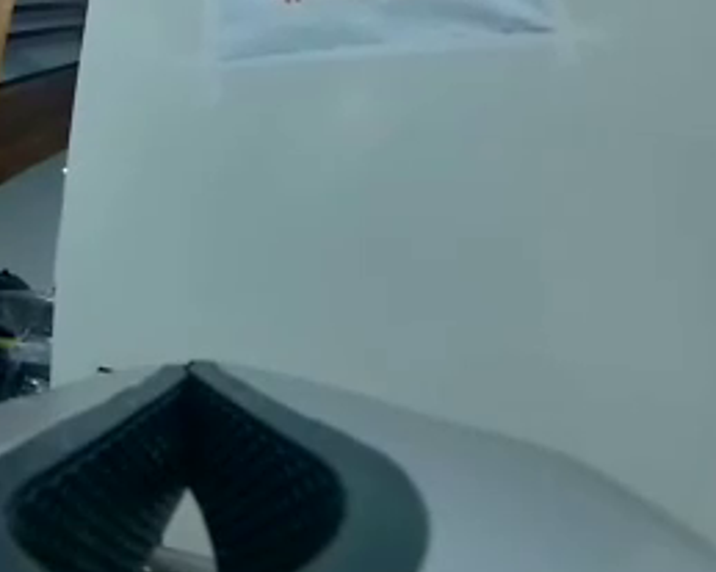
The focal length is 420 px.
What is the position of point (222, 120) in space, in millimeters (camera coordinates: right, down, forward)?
(-104, -131, 307)

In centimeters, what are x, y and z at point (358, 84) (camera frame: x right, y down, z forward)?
(0.7, -15.1, 30.5)

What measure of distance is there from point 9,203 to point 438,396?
6.720 ft

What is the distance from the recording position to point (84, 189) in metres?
0.312

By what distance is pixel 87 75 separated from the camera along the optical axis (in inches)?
12.02

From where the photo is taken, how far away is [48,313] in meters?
0.942

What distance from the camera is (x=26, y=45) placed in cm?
158.9

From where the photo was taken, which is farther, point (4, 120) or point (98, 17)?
point (4, 120)

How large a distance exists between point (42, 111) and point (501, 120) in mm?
909

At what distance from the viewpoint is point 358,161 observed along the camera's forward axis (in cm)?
30.9

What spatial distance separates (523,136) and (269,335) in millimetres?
235

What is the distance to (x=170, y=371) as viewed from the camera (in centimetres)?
10.5

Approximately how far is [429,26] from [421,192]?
5.22 inches

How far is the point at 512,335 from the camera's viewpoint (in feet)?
1.036

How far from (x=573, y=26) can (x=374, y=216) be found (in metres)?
0.222

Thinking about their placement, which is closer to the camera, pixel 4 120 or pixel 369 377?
pixel 369 377

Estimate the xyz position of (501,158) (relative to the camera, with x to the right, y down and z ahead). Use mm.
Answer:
(107, -85, 308)

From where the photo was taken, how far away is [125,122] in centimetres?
30.8

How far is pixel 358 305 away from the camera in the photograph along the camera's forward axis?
316 mm

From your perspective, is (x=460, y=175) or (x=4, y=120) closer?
(x=460, y=175)

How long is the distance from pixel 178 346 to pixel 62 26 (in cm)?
280.6
